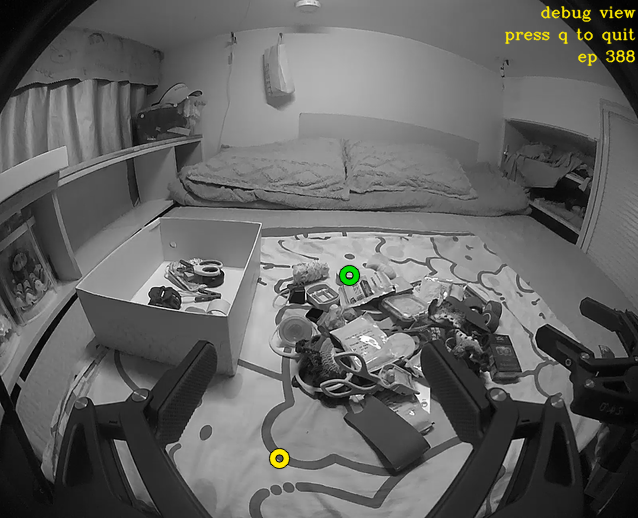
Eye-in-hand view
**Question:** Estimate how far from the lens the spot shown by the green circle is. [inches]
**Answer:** 20.3

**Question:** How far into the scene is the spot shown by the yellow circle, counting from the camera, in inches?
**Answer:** 8.4

